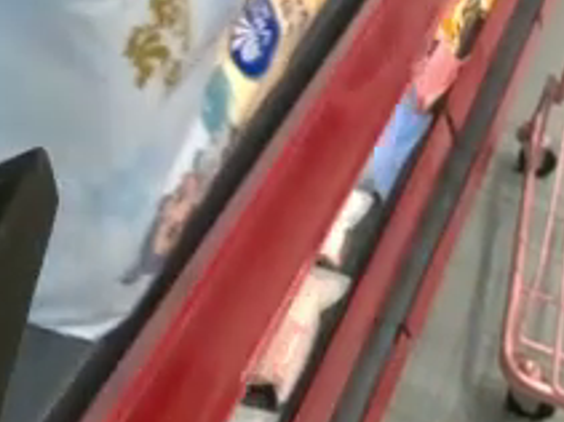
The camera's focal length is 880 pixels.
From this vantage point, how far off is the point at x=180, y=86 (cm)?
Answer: 17.8
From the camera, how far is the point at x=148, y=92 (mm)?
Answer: 163
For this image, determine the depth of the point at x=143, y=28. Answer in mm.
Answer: 153
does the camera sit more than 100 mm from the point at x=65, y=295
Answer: Yes
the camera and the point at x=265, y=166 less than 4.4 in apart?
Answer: No
